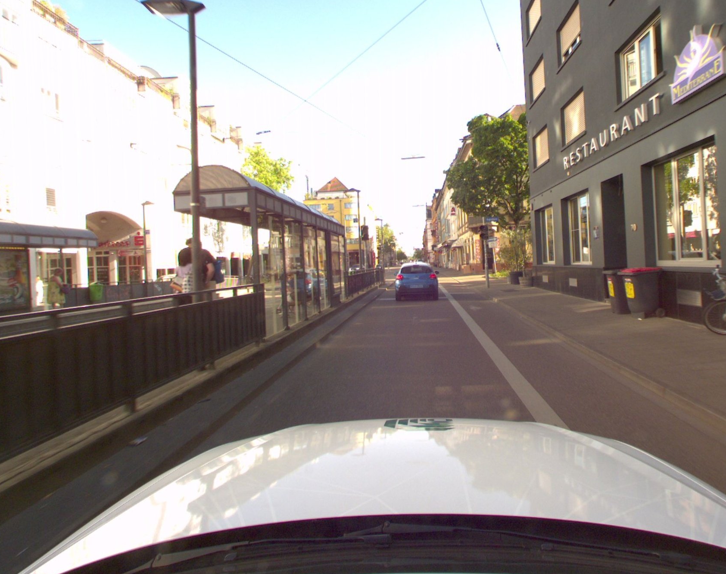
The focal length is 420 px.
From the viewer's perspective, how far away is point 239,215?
31.6ft

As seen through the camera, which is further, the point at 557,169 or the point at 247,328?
the point at 557,169

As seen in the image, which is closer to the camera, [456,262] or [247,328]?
[247,328]

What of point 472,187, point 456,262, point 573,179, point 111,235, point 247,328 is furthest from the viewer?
point 456,262

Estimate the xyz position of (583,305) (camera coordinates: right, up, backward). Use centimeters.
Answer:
(595, -50, -1060)

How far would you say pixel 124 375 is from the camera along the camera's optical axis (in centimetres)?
391

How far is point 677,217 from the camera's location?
314 inches

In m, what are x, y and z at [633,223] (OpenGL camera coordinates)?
(6.51, 1.50, -9.22)

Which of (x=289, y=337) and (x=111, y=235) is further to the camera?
(x=111, y=235)

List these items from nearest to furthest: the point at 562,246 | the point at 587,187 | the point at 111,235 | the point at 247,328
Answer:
the point at 247,328 < the point at 587,187 < the point at 562,246 < the point at 111,235

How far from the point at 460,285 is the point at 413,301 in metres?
9.18

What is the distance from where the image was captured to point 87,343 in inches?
138

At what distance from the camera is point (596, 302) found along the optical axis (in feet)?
36.0

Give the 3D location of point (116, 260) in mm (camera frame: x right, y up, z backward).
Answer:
(-18579, 2068, -34604)

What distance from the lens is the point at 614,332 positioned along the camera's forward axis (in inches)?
280

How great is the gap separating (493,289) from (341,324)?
9.93 metres

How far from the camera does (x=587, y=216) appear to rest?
12.4 m

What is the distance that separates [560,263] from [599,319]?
6.58 meters

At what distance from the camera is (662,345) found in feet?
19.4

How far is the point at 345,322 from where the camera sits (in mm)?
10736

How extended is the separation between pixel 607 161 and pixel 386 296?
10.2 meters

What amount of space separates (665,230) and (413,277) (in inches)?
336

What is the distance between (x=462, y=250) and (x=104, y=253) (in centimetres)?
3379
